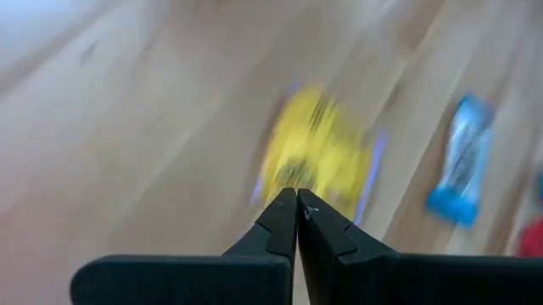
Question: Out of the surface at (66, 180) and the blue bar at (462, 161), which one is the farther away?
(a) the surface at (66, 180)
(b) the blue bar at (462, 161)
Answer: (b)

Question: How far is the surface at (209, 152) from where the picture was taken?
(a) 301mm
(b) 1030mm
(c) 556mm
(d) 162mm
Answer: (d)

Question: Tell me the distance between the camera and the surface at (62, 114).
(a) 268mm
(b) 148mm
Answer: (b)

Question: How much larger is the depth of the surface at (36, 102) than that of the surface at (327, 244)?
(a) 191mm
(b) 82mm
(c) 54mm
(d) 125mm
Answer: (b)

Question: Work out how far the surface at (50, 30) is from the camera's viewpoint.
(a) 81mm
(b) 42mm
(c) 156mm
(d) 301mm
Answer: (c)

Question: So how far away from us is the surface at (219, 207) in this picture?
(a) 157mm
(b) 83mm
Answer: (a)

